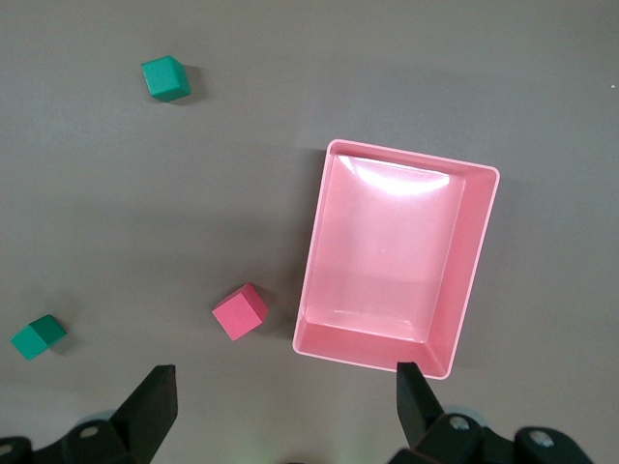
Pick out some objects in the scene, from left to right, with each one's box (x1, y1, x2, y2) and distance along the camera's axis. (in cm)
1. green cube: [11, 315, 66, 361]; 64.9 cm
2. green cube: [141, 56, 192, 102]; 56.1 cm
3. pink cube: [213, 283, 268, 340]; 59.9 cm
4. pink plastic bin: [293, 140, 499, 379]; 62.4 cm

